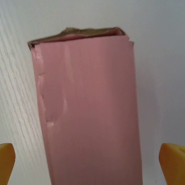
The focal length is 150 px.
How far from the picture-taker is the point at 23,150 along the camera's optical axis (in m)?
0.165

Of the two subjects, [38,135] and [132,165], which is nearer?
[132,165]

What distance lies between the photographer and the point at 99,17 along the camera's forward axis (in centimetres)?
15.5

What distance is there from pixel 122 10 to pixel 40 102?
140 millimetres

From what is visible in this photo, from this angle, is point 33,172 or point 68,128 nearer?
point 68,128

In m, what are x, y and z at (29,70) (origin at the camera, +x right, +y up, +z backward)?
(-0.066, 0.023, -0.155)

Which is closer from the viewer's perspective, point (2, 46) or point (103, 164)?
point (103, 164)

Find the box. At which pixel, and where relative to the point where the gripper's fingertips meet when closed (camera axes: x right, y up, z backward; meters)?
(86, 116), offset (0.000, 0.025, 0.029)

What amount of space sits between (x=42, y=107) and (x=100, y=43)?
0.036 metres

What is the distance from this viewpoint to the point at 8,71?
0.153 meters

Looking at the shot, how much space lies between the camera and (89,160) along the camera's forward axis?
0.068 meters

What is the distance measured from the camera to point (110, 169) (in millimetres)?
69

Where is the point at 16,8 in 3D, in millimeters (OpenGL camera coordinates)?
(-76, 84, -146)

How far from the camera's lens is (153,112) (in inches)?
6.85

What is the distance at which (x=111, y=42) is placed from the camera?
62 millimetres

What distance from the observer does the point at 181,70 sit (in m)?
0.171

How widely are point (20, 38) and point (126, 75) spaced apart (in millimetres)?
131

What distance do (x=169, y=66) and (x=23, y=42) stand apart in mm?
158
